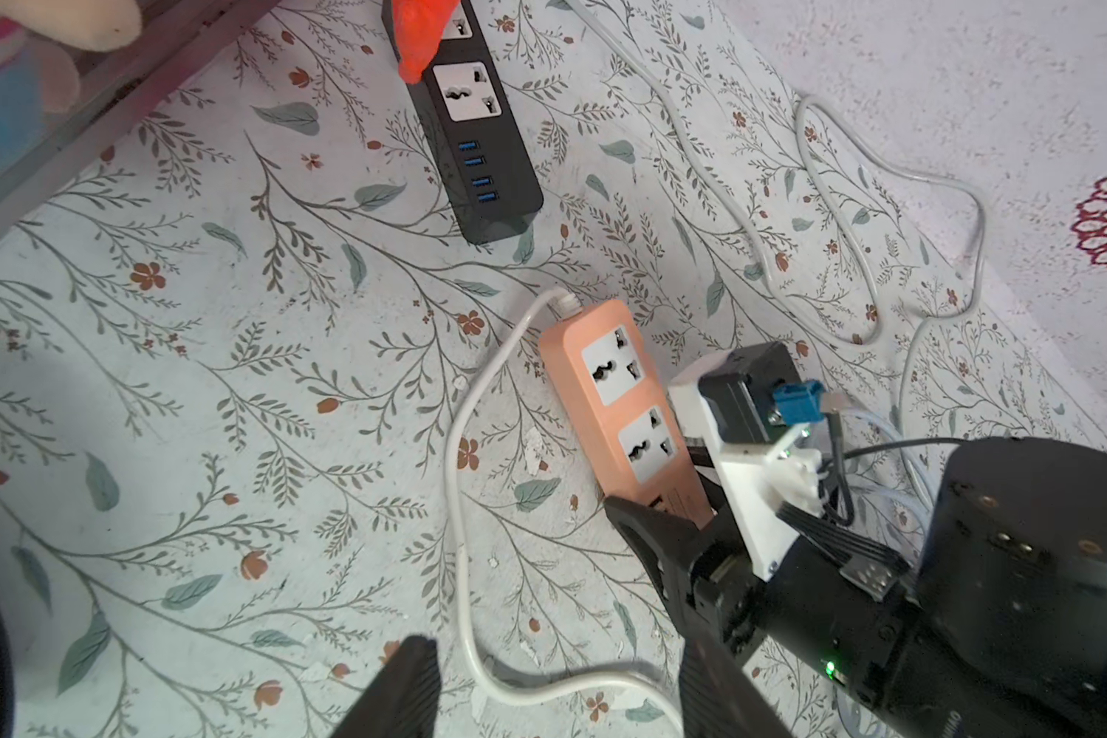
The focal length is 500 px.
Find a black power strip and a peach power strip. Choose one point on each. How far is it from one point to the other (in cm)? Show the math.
Black power strip: pixel (460, 97), depth: about 30.0 cm
Peach power strip: pixel (602, 371), depth: about 28.0 cm
Difference in the image plane: about 17.7 cm
Depth difference = 30.0 - 28.0 = 2.0 cm
Distance = sqrt(difference in the image plane^2 + depth difference^2) = sqrt(17.7^2 + 2.0^2) = 17.8 cm
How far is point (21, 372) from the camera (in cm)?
22.0
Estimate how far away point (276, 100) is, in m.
0.285
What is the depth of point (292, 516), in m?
0.250
